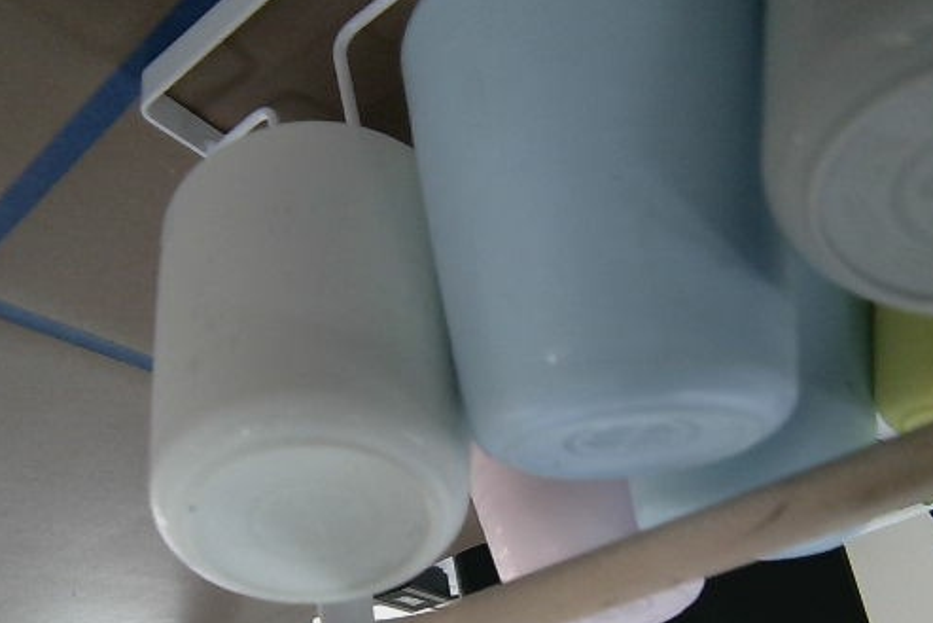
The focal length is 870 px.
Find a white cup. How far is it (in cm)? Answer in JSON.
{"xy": [309, 398], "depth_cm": 14.1}
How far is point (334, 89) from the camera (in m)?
0.272
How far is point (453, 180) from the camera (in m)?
0.149
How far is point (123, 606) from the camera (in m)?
0.641
